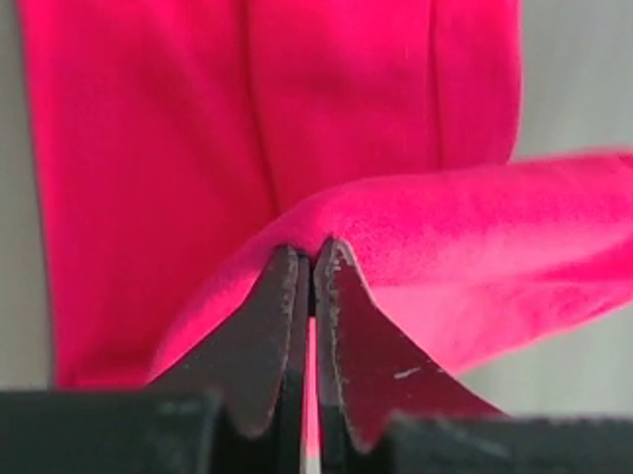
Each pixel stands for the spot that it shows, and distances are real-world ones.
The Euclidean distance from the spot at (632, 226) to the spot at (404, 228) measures 80 mm.
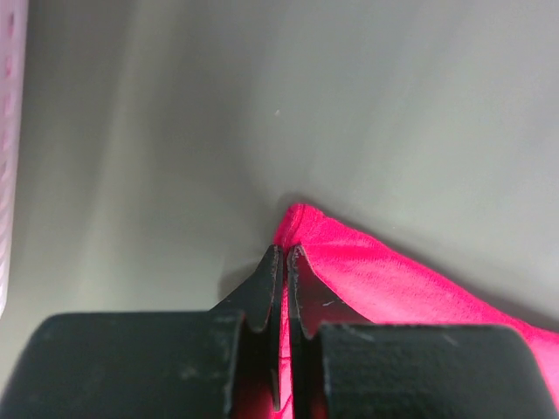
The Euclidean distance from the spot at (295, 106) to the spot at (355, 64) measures 26 mm.
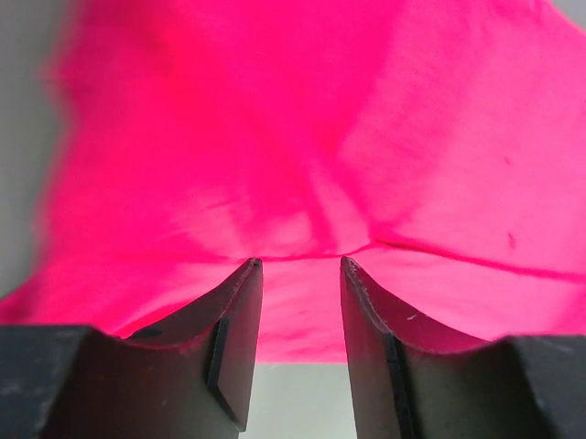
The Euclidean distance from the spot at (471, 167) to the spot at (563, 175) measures 122 mm.
